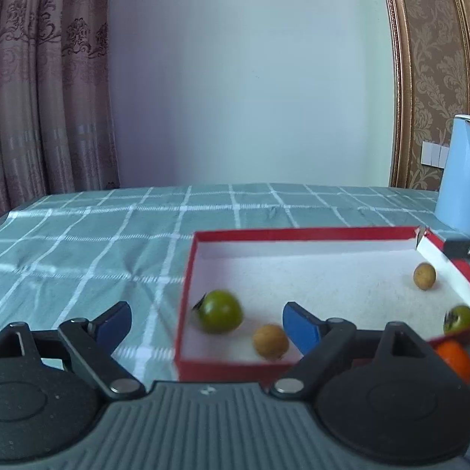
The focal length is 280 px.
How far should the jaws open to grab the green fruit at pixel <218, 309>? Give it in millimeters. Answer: approximately 34mm
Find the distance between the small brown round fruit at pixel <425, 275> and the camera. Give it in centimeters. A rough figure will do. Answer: approximately 24cm
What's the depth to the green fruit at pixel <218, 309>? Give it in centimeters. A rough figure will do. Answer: approximately 21cm
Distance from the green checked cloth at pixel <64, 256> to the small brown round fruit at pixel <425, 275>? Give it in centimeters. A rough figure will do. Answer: approximately 45cm
